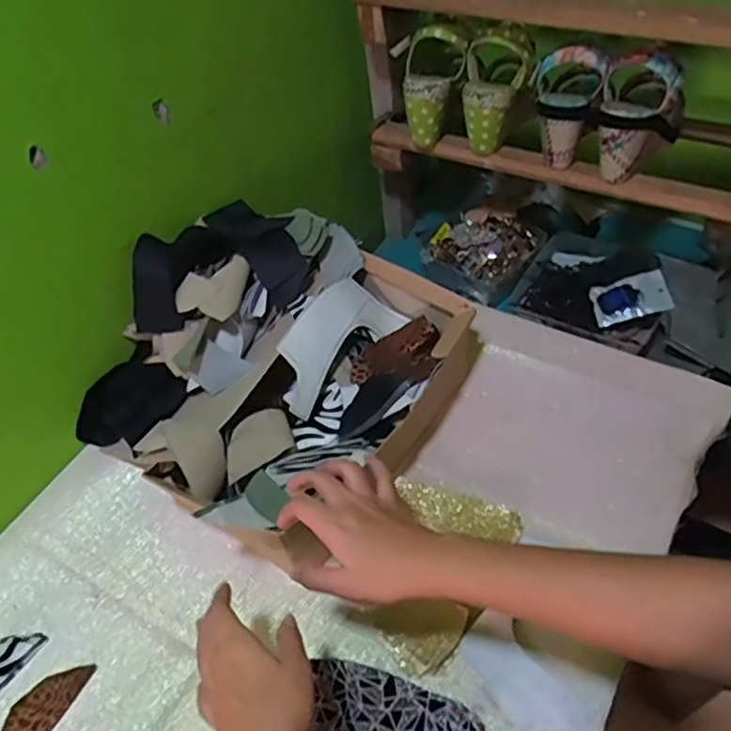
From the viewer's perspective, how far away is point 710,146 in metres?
0.853

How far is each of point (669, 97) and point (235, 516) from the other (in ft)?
2.103

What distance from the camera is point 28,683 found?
580mm

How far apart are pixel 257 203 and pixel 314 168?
0.146 m

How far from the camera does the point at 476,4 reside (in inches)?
28.34

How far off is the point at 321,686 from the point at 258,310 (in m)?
0.382

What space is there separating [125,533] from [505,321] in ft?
1.646

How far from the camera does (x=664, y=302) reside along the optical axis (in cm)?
87.3

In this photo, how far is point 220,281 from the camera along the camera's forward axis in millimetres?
701

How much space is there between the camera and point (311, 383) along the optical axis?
0.704 m

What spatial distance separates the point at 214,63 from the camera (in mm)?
744

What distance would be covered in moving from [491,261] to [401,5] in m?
0.385

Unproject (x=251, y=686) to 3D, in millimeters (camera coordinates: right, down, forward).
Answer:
(-72, 202, 400)

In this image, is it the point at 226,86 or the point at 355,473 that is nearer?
the point at 355,473

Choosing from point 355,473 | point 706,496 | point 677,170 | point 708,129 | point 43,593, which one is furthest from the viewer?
point 706,496

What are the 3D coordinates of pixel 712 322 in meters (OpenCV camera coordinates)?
(0.489, -0.060, 0.894)

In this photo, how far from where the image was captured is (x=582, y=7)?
662 mm

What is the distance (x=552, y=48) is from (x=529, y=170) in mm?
145

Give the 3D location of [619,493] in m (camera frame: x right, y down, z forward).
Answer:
(0.267, 0.135, 0.666)

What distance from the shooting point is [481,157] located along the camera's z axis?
0.854m

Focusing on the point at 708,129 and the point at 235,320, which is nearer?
the point at 235,320

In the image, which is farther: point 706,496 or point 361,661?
point 706,496

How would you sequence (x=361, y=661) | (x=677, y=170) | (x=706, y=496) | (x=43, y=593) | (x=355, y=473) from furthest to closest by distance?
(x=706, y=496) → (x=677, y=170) → (x=43, y=593) → (x=361, y=661) → (x=355, y=473)
